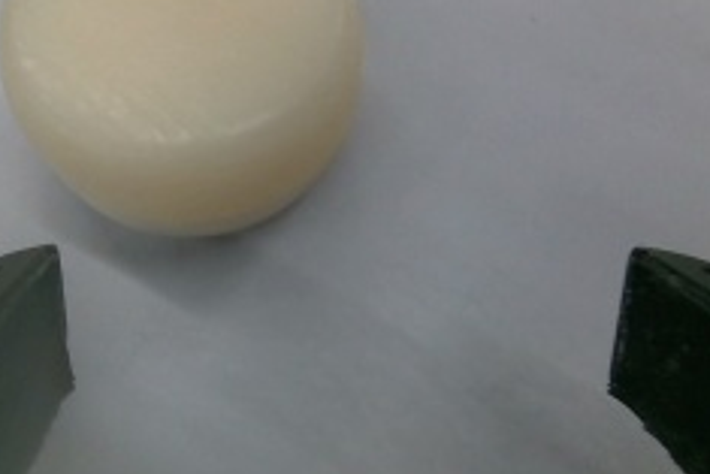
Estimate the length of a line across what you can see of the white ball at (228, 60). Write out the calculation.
Physical size ≈ 6.3 cm
Edge pixels: (1, 60), (361, 60)
Size in the image = 361 − 1 = 360 px
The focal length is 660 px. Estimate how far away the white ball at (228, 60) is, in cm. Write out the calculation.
Distance from the camera = focal length × physical size ÷ size in the image = 660 × 6.3 ÷ 360 = 11.6 cm
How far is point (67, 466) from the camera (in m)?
0.12
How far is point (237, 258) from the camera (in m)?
0.14
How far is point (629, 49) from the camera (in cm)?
15.1
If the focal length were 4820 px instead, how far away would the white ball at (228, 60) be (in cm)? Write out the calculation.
Distance from the camera = focal length × physical size ÷ size in the image = 4820 × 6.3 ÷ 360 = 84.3 cm
